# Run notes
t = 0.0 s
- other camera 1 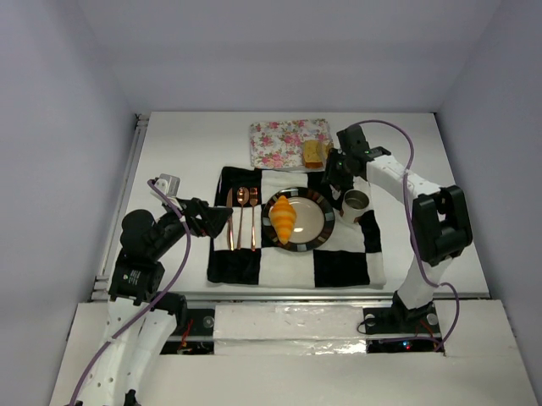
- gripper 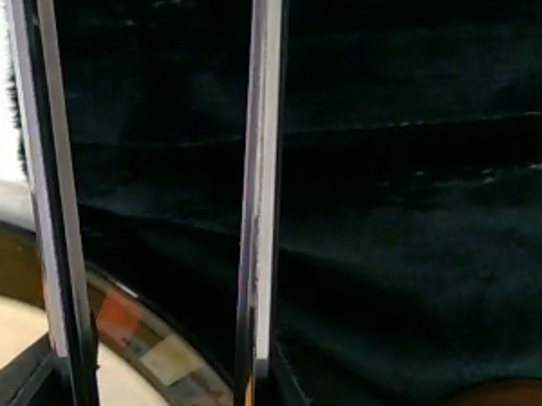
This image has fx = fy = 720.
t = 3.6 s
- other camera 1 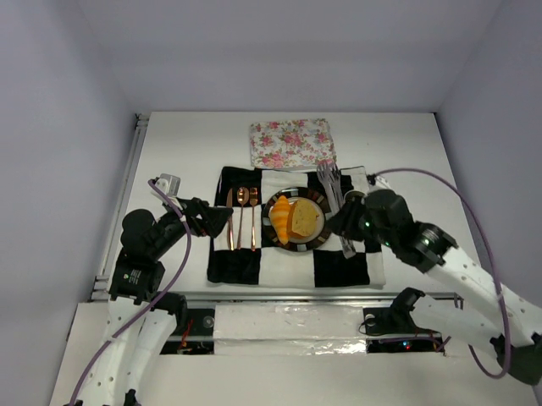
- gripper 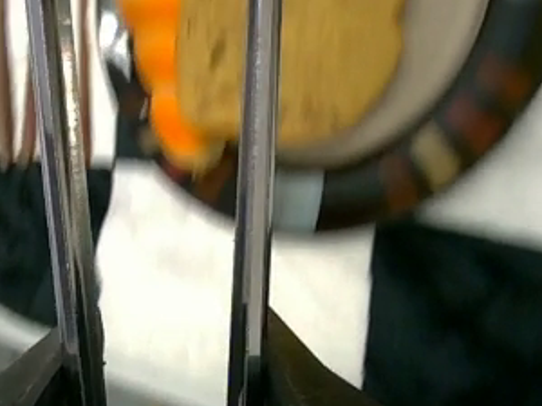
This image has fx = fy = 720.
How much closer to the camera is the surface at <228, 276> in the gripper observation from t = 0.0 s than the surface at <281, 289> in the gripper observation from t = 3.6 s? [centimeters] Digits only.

13.9

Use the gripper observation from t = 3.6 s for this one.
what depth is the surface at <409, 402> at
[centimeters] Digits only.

30.7

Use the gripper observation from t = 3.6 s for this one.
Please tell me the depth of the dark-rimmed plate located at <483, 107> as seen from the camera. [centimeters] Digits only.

26.7

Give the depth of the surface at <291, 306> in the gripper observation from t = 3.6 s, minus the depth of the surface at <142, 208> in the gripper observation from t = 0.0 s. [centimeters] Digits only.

14.6

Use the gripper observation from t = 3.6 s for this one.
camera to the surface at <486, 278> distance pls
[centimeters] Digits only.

28.8

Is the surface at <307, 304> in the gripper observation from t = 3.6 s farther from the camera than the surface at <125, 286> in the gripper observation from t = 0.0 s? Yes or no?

Yes

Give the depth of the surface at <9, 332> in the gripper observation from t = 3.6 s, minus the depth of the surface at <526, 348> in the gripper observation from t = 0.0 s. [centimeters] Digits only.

26.1

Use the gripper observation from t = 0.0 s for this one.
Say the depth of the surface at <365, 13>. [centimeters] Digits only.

16.9

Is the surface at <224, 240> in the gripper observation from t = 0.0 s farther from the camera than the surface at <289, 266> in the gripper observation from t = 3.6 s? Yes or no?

No

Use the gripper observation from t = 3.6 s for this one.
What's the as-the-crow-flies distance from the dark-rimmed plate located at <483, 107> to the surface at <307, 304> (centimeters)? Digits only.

11.7

